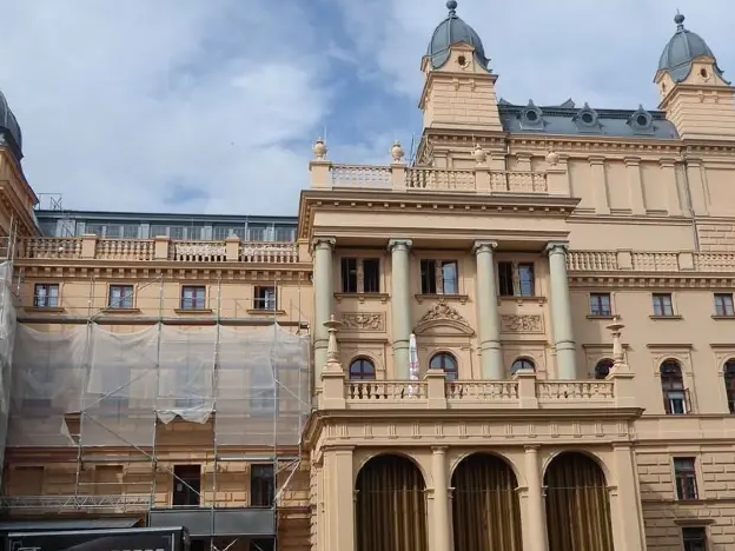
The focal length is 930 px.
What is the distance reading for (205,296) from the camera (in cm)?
4140

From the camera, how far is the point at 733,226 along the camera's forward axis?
50829 mm

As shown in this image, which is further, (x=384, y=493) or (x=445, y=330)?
(x=445, y=330)

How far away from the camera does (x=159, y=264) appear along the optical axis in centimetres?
4093

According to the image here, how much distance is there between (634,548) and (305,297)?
18.7 m

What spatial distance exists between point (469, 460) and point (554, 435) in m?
2.94

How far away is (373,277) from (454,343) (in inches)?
179

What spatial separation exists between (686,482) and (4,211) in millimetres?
31952

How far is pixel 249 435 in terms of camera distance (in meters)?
36.9

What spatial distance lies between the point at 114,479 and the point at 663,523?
23058mm

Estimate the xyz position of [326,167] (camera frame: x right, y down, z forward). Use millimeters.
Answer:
(-1742, -4636, 40167)

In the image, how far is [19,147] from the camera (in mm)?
45939

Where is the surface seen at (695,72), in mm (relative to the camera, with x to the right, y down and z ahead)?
(19416, -12017, 54817)

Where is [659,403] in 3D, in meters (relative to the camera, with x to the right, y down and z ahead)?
(13.14, 5.76, 41.31)

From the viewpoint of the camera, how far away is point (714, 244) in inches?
1974

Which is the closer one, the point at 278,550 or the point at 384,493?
the point at 384,493

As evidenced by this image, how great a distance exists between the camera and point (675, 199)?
51174 mm

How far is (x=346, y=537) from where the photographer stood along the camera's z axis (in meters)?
27.9

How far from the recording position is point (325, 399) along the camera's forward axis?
29208 mm

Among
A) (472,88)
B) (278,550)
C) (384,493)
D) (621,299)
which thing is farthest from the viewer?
(472,88)

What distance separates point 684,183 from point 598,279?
489 inches

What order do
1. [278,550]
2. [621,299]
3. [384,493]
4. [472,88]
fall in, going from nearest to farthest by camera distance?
[384,493] → [278,550] → [621,299] → [472,88]

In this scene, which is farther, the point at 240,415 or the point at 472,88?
the point at 472,88
